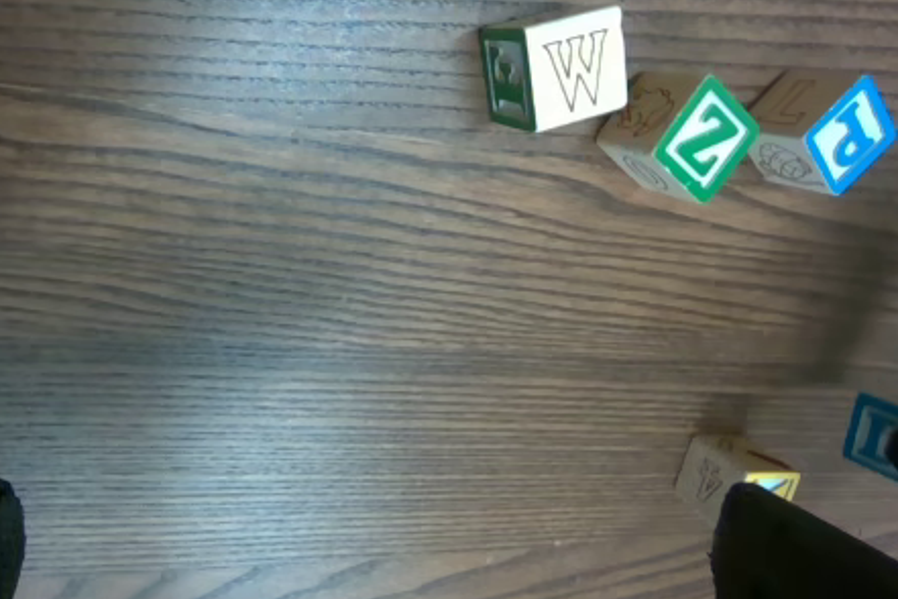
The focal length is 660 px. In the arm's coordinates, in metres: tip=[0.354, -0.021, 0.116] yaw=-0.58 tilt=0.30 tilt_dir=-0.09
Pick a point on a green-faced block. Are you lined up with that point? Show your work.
Green-faced block: pixel (679, 137)
Going straight down, the gripper lands at: (250, 271)
Error right in the image ≈ 0.130 m
Error up in the image ≈ 0.043 m
Image right, in the arm's axes = (cos(yaw), sin(yaw)) = (cos(-0.58), sin(-0.58)) = (0.836, -0.548)
Image up, in the arm's axes = (-sin(yaw), cos(yaw)) = (0.548, 0.836)
Move = error right × image right + error up × image up = 0.130 × (0.836, -0.548) + 0.043 × (0.548, 0.836) = (0.132, -0.035) m
New position = tip + move = (0.354, -0.021) + (0.132, -0.035) = (0.486, -0.056) m
Length of the move = √(0.132² + (-0.035)²) = 0.137 m
Lined up (within 0.02 m)? 0.137 ≥ 0.02, so no
